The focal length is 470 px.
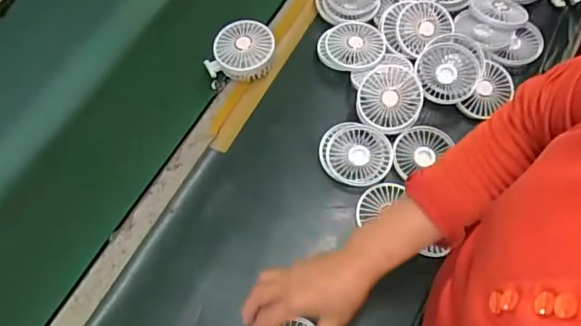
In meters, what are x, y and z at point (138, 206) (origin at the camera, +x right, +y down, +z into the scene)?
(-0.203, 0.058, 0.635)

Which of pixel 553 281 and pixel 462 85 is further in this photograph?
pixel 462 85

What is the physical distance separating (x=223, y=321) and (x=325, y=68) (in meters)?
0.381

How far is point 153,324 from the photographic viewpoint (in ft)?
1.890

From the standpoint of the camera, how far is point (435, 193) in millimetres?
454

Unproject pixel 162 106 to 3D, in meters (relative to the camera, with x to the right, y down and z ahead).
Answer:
(-0.265, -0.117, 0.981)

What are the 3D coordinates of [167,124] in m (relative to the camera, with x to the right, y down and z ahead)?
(-0.260, -0.081, 1.001)

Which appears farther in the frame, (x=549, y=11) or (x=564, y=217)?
(x=549, y=11)

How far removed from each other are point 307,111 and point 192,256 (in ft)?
0.847

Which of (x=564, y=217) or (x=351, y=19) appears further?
(x=351, y=19)

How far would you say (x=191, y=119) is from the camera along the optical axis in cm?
100.7

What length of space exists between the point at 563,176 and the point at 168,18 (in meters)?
0.777

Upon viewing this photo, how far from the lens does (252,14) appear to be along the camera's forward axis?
90.2cm

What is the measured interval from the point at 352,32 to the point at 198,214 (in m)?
0.340

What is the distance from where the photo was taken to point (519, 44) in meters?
0.698

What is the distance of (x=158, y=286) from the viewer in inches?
23.29

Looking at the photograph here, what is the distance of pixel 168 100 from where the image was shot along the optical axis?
0.979 metres

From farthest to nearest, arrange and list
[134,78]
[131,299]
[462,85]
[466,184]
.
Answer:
[134,78], [462,85], [131,299], [466,184]

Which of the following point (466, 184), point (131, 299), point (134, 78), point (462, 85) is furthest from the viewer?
point (134, 78)

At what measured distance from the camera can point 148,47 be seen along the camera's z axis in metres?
0.913

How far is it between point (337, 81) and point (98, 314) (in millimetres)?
447

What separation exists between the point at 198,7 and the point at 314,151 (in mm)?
403

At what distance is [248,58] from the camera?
673 millimetres
